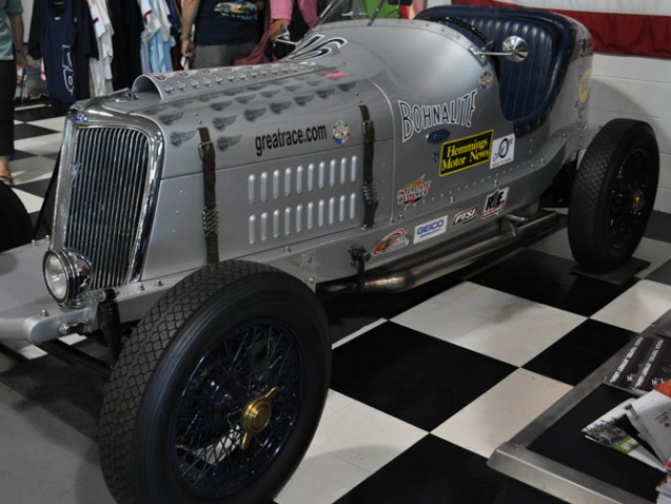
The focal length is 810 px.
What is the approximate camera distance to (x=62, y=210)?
2.60m

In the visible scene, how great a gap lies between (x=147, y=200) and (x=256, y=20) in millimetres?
3238

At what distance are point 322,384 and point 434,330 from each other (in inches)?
45.8

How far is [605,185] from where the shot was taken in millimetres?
3604

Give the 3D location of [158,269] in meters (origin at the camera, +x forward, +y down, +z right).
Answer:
(2.41, 0.05, -0.53)

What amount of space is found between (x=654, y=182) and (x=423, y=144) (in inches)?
61.8

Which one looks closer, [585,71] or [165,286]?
[165,286]

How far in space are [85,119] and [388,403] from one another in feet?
4.49

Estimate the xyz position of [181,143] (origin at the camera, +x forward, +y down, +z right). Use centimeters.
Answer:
(238, -32, -46)

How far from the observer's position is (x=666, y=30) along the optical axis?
4.52 m

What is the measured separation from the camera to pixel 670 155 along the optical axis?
15.6 feet

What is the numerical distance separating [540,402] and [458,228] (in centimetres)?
84

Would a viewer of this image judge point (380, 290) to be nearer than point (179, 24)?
Yes

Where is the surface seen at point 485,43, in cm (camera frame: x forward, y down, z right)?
(341, -87, 63)

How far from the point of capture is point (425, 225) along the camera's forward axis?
3.16 meters

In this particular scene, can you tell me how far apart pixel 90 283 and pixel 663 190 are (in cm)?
365

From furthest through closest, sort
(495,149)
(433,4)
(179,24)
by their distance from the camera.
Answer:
(179,24)
(433,4)
(495,149)

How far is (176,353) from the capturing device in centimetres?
185

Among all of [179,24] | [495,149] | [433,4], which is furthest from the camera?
[179,24]

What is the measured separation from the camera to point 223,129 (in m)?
2.48

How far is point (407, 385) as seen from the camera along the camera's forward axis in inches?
114

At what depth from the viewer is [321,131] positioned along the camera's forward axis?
2.70 metres

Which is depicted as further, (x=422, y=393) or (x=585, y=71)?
(x=585, y=71)
